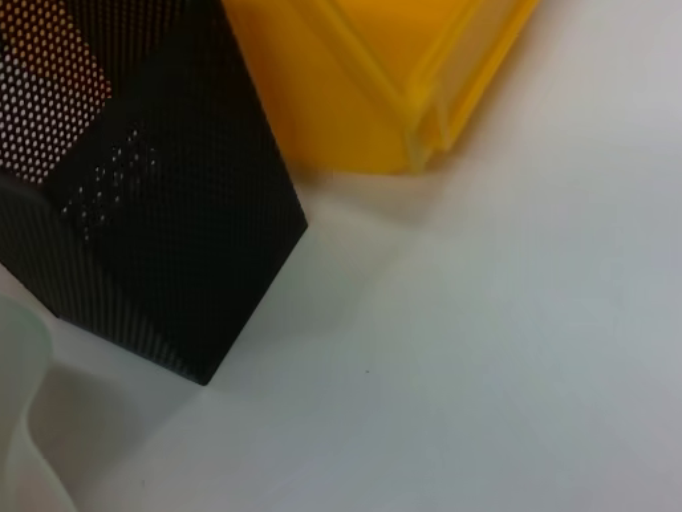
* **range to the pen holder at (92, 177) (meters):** 0.187
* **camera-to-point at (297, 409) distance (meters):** 0.253
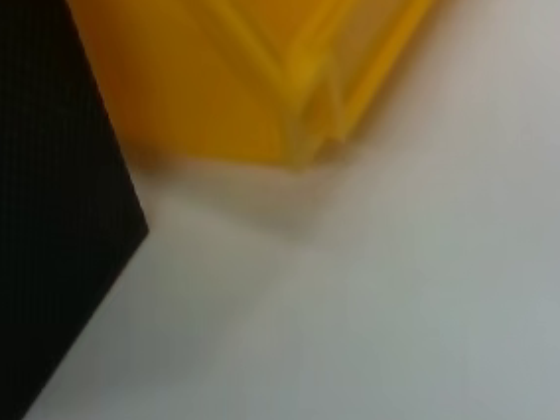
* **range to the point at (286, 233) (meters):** 0.307
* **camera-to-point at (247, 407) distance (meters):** 0.279
